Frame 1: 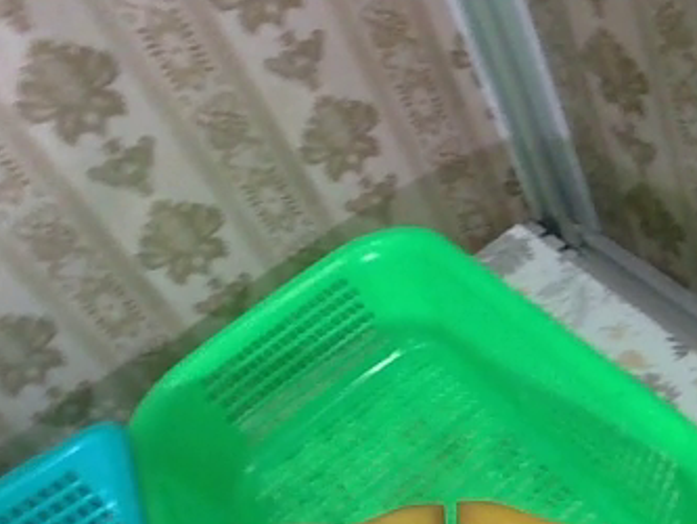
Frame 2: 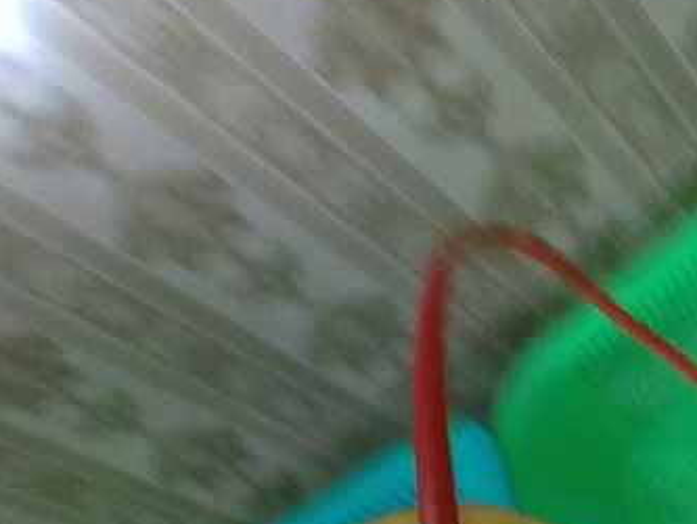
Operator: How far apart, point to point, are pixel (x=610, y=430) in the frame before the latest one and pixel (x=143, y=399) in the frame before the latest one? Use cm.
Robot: 32.7 cm
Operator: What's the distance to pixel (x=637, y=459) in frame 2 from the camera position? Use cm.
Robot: 48.9 cm
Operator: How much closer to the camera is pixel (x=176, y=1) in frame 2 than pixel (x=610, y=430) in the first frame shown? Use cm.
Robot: 9.1 cm
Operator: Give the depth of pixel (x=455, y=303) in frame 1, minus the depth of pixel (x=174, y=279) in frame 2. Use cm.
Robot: 12.9 cm
